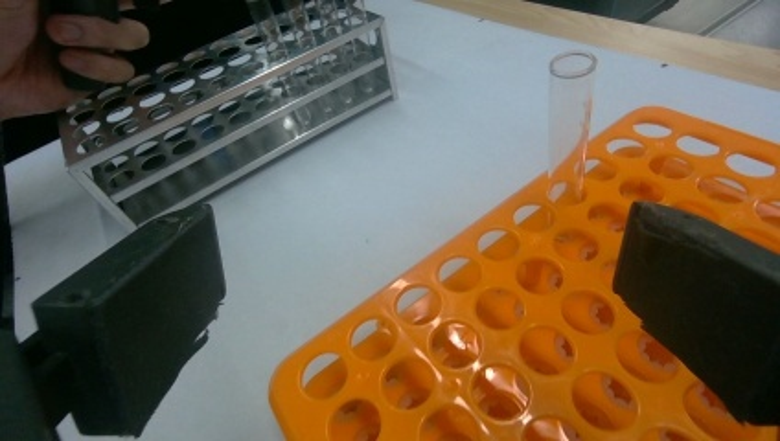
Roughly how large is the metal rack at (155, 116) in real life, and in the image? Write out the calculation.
True size: about 24.1 cm
Edge pixels: (75, 178), (387, 41)
Size in the image = sqrt((387 - 75)^2 + (178 - 41)^2) = 341 px
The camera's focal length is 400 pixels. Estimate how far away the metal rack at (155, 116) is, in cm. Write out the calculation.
Distance from the camera = focal length * true size / size in the image = 400 * 24.1 / 341 = 28.3 cm
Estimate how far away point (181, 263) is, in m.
0.07
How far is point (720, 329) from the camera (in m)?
0.07
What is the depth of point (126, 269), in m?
0.06
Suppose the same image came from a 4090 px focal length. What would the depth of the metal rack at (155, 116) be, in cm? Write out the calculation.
Distance from the camera = focal length * true size / size in the image = 4090 * 24.1 / 341 = 289.1 cm
